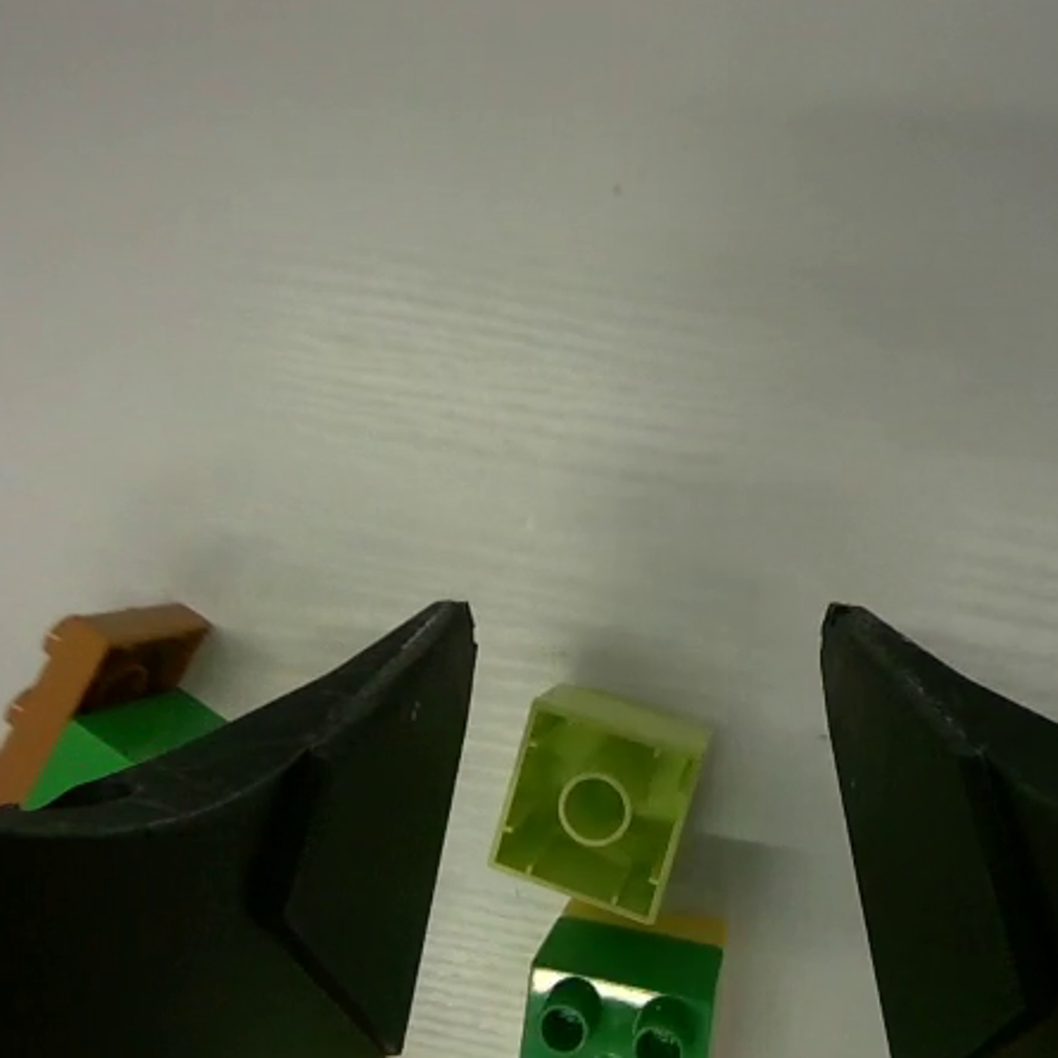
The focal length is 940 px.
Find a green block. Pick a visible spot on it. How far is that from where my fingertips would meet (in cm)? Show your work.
Where the fingertips would meet: pixel (643, 624), depth: about 14.9 cm
Green block: pixel (607, 769), depth: about 16.5 cm
Ahead = object depth - fingertip depth = 16.5 - 14.9 = 1.6 cm
Right of the fingertips: about -0.6 cm
Down from the fingertips: about 2.8 cm
Straight-line distance = sqrt(ahead^2 + right^2 + down^2) = sqrt(1.6^2 + (-0.6)^2 + 2.8^2) = 3.3 cm
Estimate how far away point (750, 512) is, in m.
0.182
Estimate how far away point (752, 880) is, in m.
0.180
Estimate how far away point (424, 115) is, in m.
0.196
